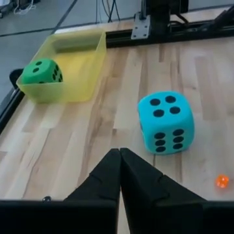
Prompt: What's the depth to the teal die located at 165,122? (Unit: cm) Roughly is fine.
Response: 32 cm

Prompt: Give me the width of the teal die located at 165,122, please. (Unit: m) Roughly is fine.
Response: 0.08 m

